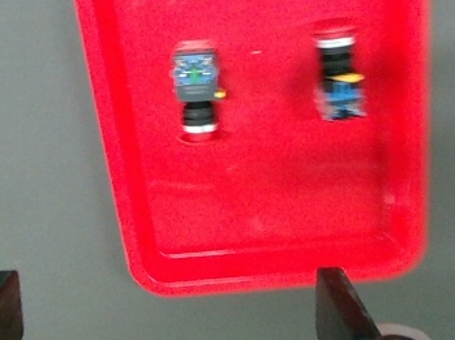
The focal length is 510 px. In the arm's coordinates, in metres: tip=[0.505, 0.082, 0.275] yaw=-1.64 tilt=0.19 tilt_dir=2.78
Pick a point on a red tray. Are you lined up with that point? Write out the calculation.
Red tray: at (292, 193)
Going straight down, the gripper lands at: (206, 103)
Error right in the image: about 0.076 m
Error up in the image: about -0.093 m
Image right, in the arm's axes = (cos(yaw), sin(yaw)) = (cos(-1.64), sin(-1.64)) = (-0.069, -0.998)
Image up, in the arm's axes = (-sin(yaw), cos(yaw)) = (0.998, -0.069)
Move = error right * image right + error up * image up = 0.076 * (-0.069, -0.998) + (-0.093) * (0.998, -0.069) = (-0.098, -0.069) m
Target = tip + move = (0.505, 0.082) + (-0.098, -0.069) = (0.407, 0.013) m
Distance to move = sqrt((-0.098)^2 + (-0.069)^2) = 0.120 m
Lined up (within 0.02 m)? 0.120 >= 0.02, so no
